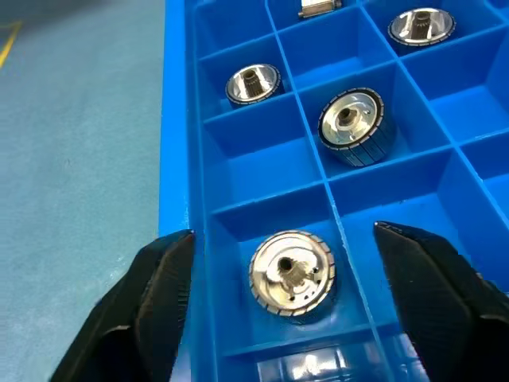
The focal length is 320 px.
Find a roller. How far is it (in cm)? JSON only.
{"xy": [293, 274], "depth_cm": 12.8}
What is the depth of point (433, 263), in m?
0.071
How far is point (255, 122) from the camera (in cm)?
17.1
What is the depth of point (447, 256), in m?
0.073
